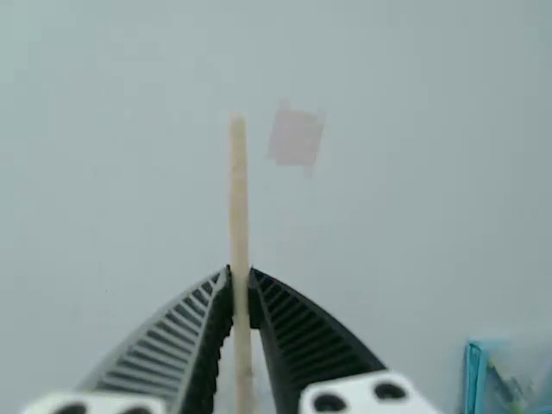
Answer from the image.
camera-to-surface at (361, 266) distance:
17.1 inches
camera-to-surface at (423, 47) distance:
16.3 inches
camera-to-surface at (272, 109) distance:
15.6 inches
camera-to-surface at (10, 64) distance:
13.8 inches
